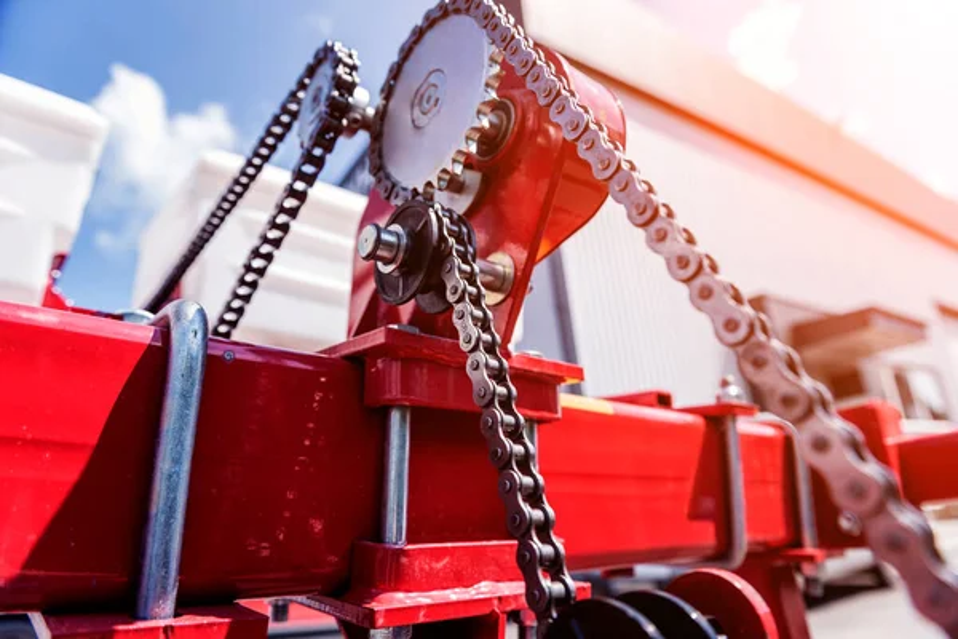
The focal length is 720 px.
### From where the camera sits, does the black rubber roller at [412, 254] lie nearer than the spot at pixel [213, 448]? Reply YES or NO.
NO

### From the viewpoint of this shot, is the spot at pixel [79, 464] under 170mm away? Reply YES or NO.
NO

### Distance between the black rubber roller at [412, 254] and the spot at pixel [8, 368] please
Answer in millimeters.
Just about 161mm.

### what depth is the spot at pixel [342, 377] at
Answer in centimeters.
About 31.4cm from the camera.

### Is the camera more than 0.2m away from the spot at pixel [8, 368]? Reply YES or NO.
YES

